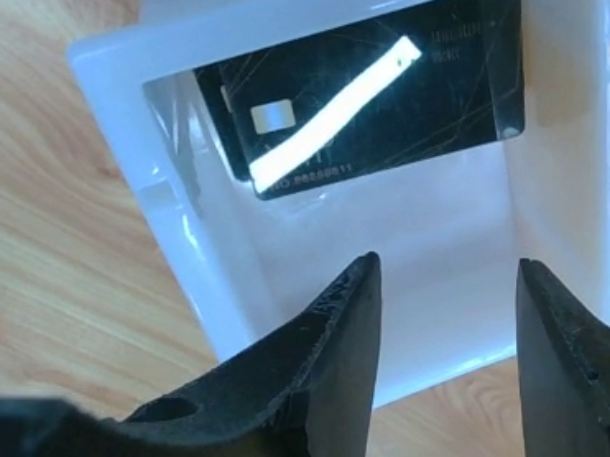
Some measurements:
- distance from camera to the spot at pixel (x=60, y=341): 279 mm
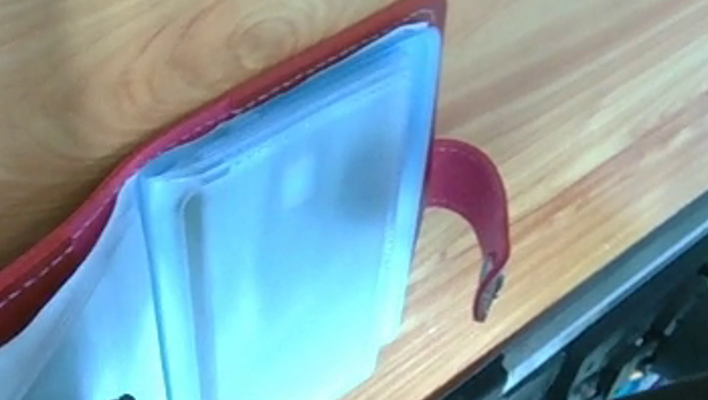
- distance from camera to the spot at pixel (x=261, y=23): 160 mm
